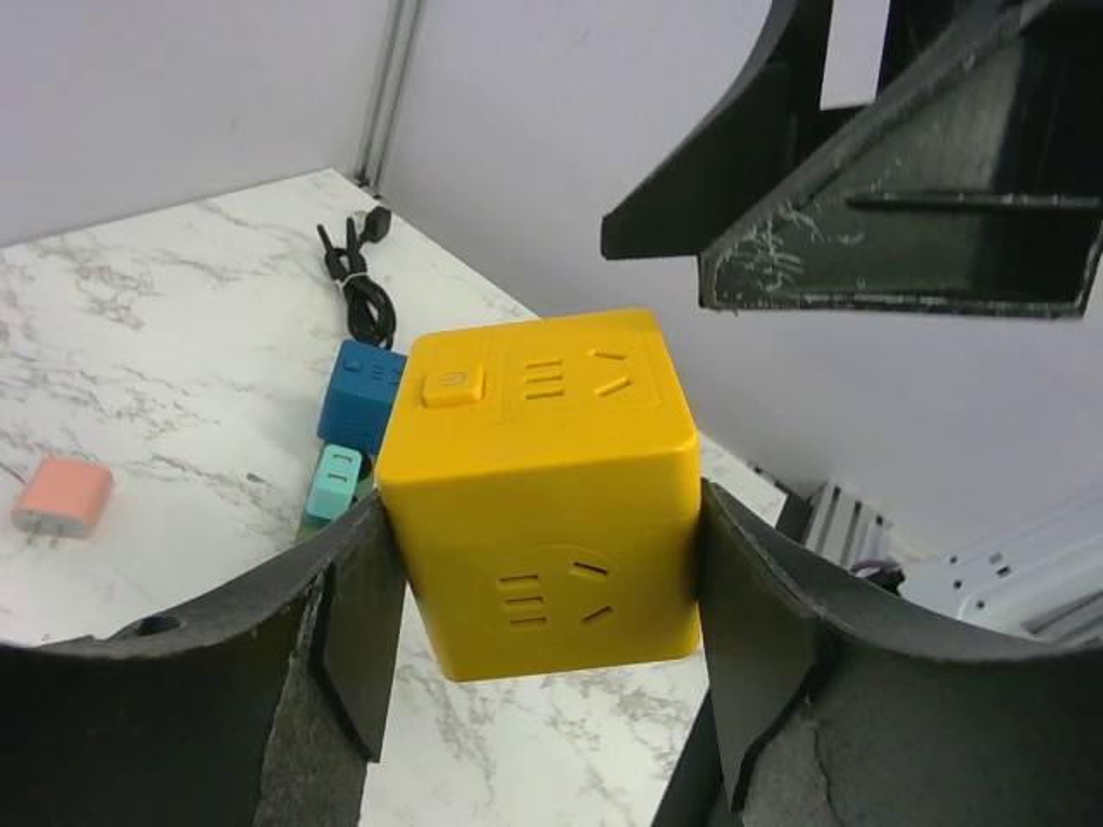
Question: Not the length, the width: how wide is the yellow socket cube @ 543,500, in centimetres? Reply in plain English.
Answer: To fit around the yellow socket cube @ 543,500, the fingers should spread 5.7 cm.

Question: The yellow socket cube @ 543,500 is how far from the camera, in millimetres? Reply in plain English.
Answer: The yellow socket cube @ 543,500 appears at a camera distance of 121 mm.

